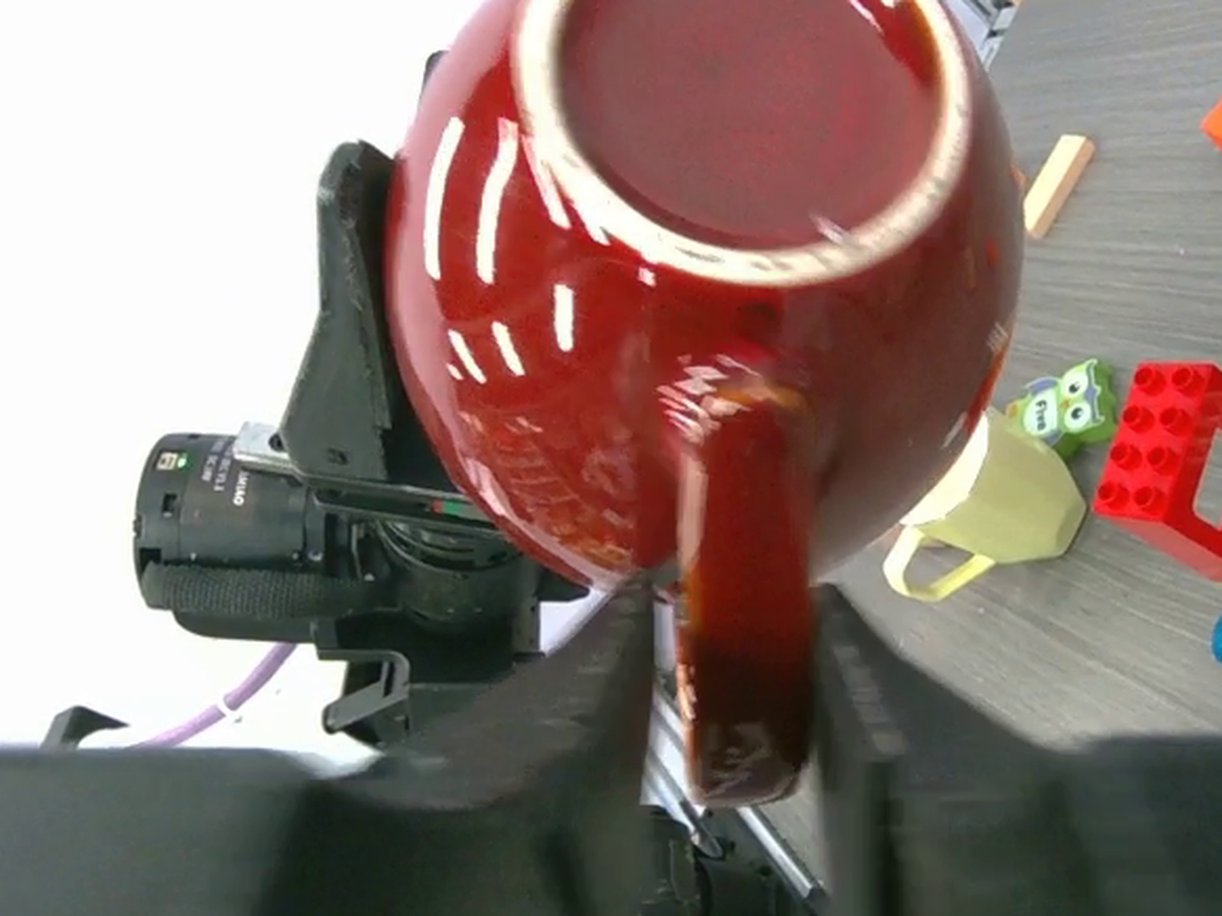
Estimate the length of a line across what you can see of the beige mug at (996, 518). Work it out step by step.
Actual span ~ 11.8 cm
Edges: (933, 601), (1051, 449)
Apparent span = sqrt((1051 - 933)**2 + (601 - 449)**2) = 192 px
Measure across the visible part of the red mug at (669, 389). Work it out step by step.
Actual span ~ 9.0 cm
Edges: (407, 389), (990, 389)
Apparent span = 990 - 407 = 583 px
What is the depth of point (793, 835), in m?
0.663
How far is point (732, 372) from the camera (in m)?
0.117
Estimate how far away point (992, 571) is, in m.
0.592
